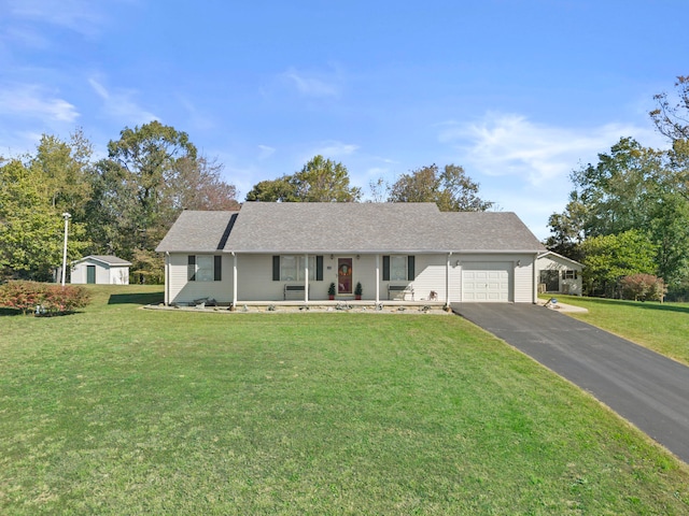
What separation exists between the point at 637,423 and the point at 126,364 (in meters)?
9.92

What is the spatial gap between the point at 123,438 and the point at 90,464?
69cm

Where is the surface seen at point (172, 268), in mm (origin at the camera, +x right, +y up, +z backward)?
(-7966, -474, -18891)

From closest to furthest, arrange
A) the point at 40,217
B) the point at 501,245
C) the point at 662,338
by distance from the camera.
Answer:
the point at 662,338 → the point at 501,245 → the point at 40,217

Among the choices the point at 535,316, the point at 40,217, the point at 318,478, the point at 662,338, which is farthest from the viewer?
the point at 40,217

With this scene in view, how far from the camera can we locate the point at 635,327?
14242 millimetres

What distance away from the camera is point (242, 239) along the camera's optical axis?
18.4 metres

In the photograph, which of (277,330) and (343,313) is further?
(343,313)

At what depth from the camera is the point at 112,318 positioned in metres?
15.5

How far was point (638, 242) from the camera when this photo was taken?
92.2ft

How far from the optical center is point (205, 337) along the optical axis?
1227 cm

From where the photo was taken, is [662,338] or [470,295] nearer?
[662,338]

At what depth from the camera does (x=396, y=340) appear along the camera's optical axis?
39.4 feet

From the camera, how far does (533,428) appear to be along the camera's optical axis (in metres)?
6.11

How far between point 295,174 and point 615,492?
39362 millimetres

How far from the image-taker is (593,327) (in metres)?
14.1

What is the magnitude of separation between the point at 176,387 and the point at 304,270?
1159cm

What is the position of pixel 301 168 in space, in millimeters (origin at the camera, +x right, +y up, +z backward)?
(-4311, 9113, -41281)

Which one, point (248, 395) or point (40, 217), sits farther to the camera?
point (40, 217)

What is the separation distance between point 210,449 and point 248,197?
4119cm

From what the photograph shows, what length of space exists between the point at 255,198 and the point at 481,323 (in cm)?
3341

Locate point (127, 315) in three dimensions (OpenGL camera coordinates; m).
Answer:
(-8.67, -2.30, -16.28)

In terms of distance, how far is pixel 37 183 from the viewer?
32.4 metres
